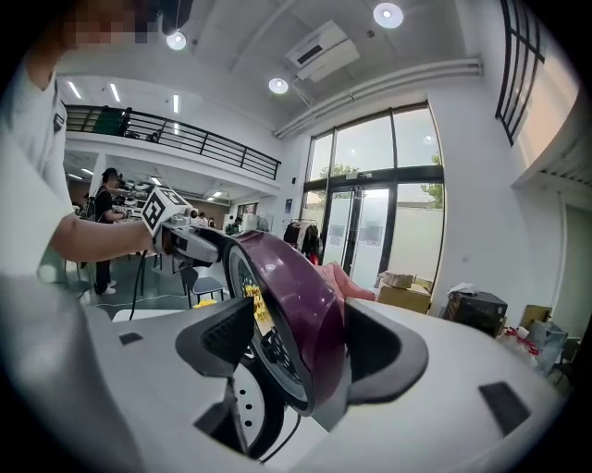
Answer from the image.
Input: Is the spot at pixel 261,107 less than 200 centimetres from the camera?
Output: Nope
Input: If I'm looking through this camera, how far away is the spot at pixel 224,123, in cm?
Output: The distance between the lens and the spot at pixel 224,123 is 345 centimetres.
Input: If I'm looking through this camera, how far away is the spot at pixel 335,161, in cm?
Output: The range from the camera to the spot at pixel 335,161 is 355 centimetres.
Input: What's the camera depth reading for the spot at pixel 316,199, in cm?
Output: The photo places the spot at pixel 316,199 at a depth of 394 centimetres.
